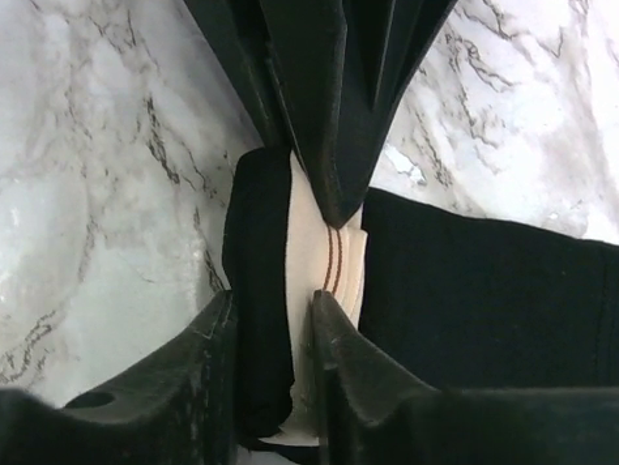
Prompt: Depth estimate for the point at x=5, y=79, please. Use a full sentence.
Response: Relative to the camera, the point at x=5, y=79 sits at a depth of 15.4 centimetres.

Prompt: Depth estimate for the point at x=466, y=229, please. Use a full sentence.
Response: In this image, the depth of the point at x=466, y=229 is roughly 19.0 centimetres.

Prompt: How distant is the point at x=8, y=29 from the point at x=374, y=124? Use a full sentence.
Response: The distance from the point at x=374, y=124 to the point at x=8, y=29 is 11.8 centimetres.

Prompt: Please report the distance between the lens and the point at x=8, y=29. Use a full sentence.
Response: The depth of the point at x=8, y=29 is 15.8 centimetres.

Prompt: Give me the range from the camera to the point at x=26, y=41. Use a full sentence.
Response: From the viewpoint of this photo, the point at x=26, y=41 is 15.9 centimetres away.

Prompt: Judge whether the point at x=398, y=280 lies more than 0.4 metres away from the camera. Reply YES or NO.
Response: NO

